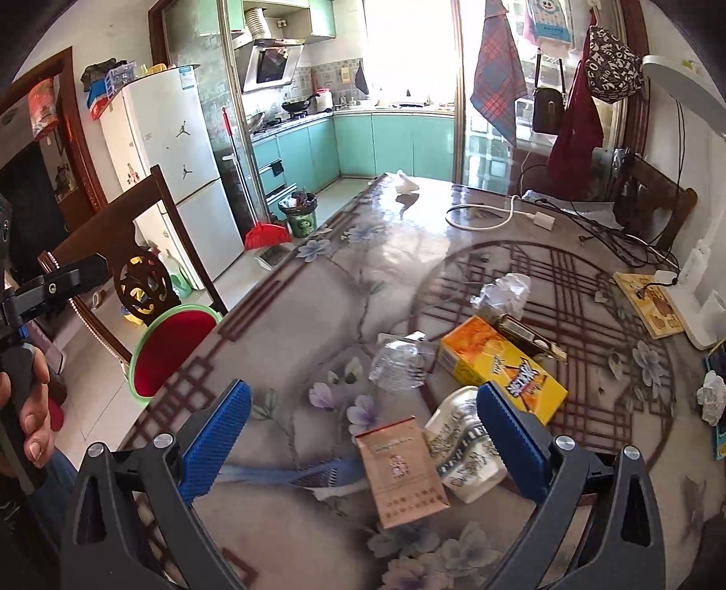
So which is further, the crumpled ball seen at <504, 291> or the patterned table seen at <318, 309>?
The patterned table.
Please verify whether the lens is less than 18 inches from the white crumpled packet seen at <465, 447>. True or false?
True.
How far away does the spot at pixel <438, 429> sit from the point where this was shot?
Approximately 8.4 inches.
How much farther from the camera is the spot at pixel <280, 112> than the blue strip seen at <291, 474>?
Approximately 82.9 inches.
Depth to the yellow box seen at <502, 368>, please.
Approximately 9.2 inches.
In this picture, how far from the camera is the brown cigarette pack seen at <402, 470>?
Approximately 7.7 inches.
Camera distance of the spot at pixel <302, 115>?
Approximately 87.3 inches.
